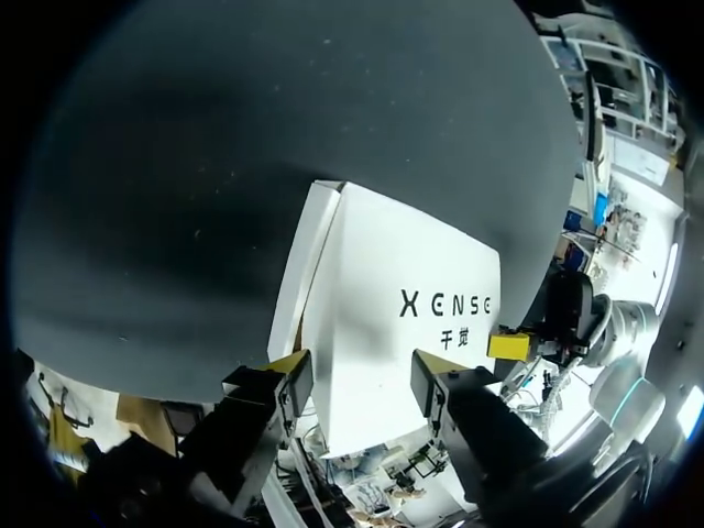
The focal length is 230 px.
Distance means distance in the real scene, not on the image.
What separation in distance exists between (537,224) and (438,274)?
1.180 ft

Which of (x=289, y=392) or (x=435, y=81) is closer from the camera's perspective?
(x=289, y=392)

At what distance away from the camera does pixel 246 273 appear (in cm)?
14.2

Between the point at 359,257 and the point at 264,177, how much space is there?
0.077m

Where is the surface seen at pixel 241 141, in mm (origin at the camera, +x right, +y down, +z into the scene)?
(-70, -76, 106)

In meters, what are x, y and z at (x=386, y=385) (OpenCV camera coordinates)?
(0.014, 0.064, 0.119)

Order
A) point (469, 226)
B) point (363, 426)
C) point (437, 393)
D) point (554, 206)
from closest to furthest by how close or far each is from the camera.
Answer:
1. point (437, 393)
2. point (363, 426)
3. point (469, 226)
4. point (554, 206)

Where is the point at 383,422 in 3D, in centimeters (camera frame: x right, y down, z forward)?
(1.3, 9.1, 11.8)

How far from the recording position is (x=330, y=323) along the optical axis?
0.359 ft

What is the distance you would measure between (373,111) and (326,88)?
38mm

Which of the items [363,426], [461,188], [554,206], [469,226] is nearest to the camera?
[363,426]

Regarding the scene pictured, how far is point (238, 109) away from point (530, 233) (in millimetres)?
454

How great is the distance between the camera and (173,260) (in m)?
0.111

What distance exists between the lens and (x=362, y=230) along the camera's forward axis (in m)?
0.116

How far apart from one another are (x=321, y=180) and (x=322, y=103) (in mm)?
54

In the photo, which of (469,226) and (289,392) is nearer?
(289,392)

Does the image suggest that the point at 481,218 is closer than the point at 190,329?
No

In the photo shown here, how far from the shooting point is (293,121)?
4.52 inches

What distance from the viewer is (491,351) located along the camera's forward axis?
191 millimetres

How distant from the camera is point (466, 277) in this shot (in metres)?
0.170

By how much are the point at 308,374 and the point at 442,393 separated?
67mm

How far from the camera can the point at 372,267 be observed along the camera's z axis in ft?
0.389

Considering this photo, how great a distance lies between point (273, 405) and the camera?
2.53 inches
